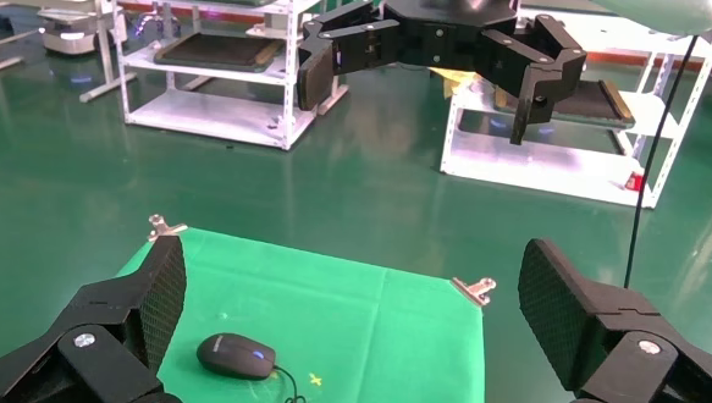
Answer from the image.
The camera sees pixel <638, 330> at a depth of 12 cm.
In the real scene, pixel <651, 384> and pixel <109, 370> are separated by 10 cm, point to point.
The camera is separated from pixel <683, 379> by 11 cm.
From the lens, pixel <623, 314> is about 12 cm away.
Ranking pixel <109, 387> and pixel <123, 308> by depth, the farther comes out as pixel <123, 308>.
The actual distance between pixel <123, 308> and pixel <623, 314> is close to 11 cm.
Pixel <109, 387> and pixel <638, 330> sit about 11 cm from each other.
